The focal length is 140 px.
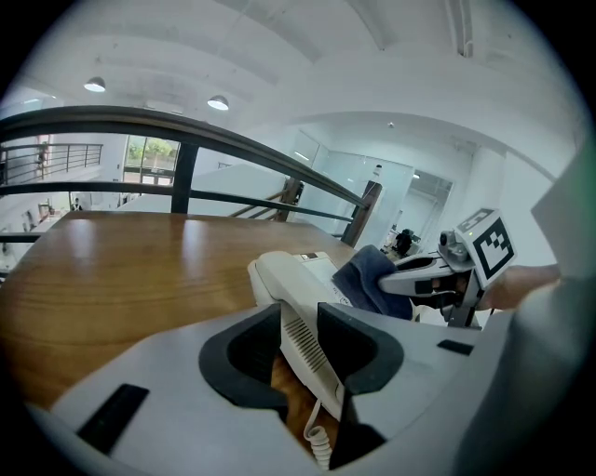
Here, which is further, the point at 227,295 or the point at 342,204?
the point at 342,204

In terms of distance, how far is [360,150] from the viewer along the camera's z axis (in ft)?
13.881

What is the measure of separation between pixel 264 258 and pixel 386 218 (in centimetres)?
482.6

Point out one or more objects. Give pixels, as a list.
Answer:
- coiled cord (318,444)

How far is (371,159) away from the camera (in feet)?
13.548

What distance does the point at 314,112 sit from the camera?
2.509 m

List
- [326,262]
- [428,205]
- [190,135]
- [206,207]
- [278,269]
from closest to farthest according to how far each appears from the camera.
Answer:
[278,269] → [326,262] → [190,135] → [206,207] → [428,205]

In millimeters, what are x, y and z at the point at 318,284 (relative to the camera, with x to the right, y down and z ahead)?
(18, 49, 147)

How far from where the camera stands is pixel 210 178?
1926 millimetres

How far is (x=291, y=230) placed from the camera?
2.026 ft

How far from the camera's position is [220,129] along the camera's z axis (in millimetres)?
371

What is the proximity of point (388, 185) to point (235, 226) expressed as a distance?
4.885 metres

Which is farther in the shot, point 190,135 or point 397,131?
point 397,131

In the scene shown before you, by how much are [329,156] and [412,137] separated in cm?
304.6

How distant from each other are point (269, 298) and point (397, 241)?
18.593 ft

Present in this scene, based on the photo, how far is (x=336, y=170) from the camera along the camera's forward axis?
194.85 inches

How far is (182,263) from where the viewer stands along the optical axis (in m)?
0.215

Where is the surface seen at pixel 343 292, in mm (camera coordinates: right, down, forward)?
(66, 85, 208)
